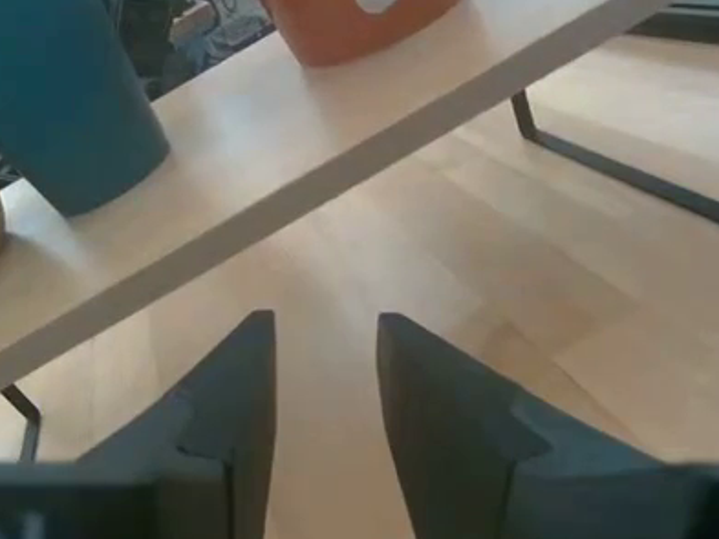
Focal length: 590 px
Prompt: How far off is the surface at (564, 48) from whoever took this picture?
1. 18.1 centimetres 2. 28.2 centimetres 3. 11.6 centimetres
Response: 1

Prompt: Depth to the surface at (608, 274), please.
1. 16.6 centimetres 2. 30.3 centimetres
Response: 2

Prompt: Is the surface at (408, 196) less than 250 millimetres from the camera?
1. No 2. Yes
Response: 1

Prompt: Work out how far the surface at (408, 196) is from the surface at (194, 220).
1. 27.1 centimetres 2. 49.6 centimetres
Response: 1

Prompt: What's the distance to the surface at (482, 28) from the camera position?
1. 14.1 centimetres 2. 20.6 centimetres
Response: 2

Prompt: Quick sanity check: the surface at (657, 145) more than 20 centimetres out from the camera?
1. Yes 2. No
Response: 1

